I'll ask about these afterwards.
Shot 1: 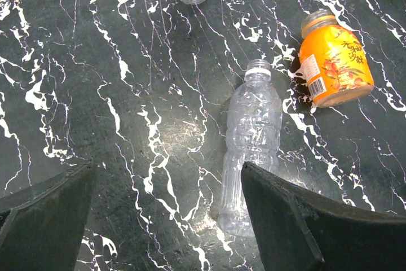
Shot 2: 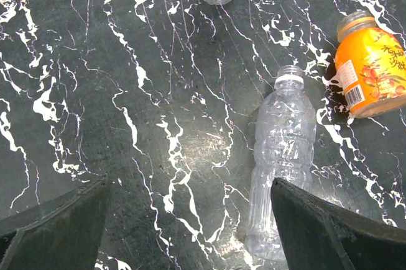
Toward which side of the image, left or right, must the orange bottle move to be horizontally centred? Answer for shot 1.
left
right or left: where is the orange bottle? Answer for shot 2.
right
